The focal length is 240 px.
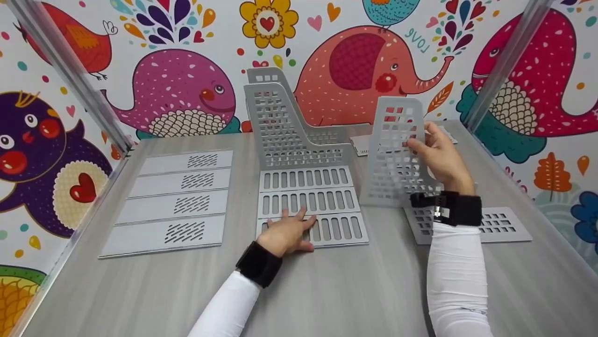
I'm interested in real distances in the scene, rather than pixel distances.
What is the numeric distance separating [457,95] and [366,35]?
38.8 centimetres

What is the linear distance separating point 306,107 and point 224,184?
13.84 inches

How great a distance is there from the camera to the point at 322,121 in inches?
32.83

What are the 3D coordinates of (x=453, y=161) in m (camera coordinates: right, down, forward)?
(0.278, -0.006, 0.440)

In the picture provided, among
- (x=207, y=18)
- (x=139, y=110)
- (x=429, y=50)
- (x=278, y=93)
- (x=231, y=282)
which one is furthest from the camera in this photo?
(x=139, y=110)

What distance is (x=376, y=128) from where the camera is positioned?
501 mm

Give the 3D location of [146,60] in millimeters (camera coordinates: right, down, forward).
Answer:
(-413, -279, 657)

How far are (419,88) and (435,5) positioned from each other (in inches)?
8.82

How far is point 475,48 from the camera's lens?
689 mm

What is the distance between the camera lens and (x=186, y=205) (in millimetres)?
630

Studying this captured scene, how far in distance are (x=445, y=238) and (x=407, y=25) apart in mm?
537

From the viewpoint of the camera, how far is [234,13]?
1.951 ft

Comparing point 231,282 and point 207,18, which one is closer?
point 231,282

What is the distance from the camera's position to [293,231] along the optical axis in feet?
1.554

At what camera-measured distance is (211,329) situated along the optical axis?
37.5 centimetres

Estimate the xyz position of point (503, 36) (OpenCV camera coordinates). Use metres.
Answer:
(0.565, -0.352, 0.672)

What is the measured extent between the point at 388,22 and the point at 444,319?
658 millimetres

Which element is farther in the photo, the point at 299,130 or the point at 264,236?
the point at 299,130

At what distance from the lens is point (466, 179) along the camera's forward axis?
1.393ft

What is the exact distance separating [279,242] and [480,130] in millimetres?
826

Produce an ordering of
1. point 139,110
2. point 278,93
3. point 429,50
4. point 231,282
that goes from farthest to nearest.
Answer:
point 139,110 → point 429,50 → point 278,93 → point 231,282

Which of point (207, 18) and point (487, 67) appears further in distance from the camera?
point (487, 67)

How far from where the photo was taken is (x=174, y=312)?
0.463 m
